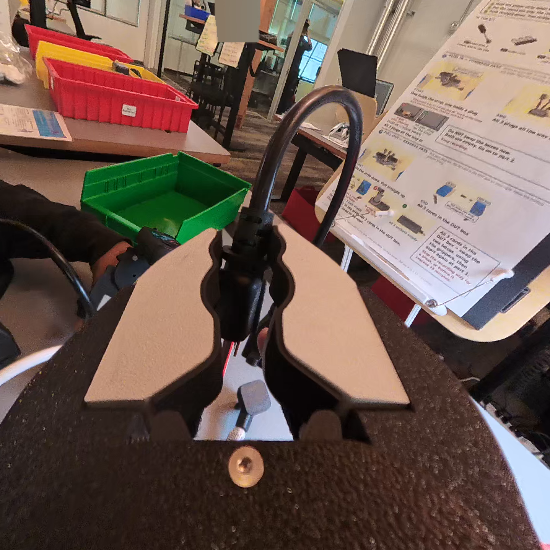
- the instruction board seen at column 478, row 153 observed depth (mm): 428
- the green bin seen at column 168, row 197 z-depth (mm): 733
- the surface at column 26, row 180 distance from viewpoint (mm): 591
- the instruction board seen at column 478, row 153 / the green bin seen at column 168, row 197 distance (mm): 622
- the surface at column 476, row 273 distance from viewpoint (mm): 413
